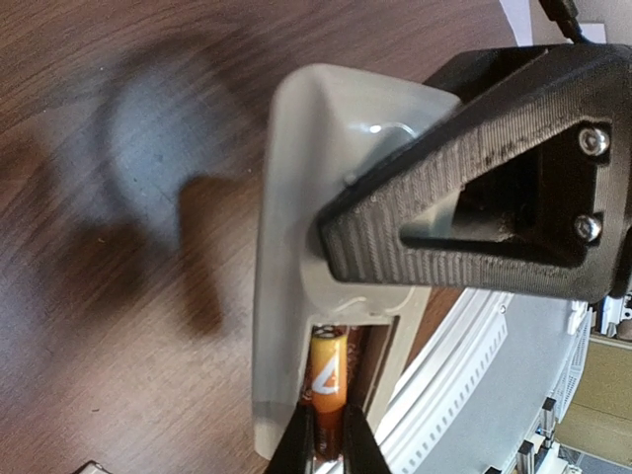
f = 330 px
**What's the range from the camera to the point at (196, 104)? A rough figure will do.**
15 cm

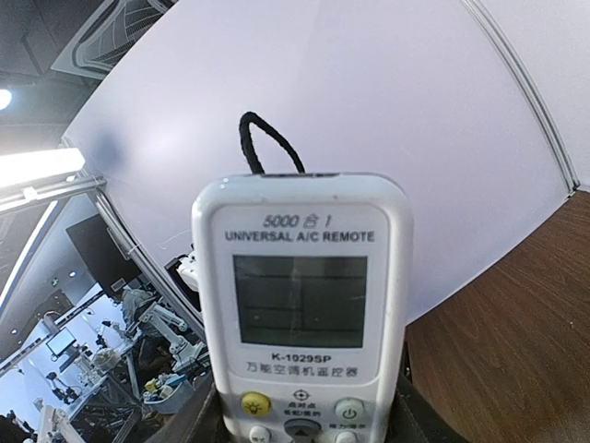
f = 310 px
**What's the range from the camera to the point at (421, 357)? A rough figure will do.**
54 cm

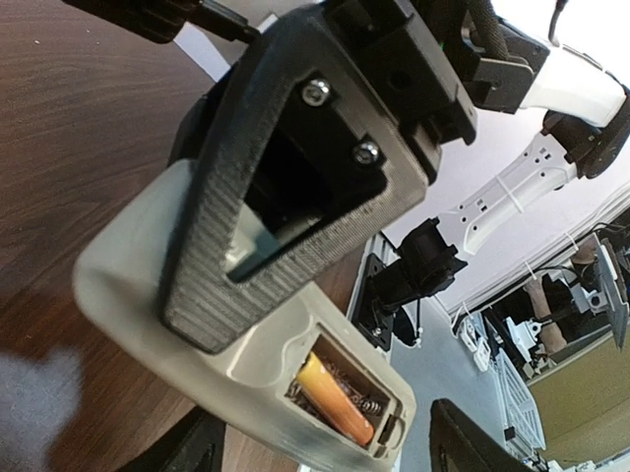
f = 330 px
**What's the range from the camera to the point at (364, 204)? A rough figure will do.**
8 cm

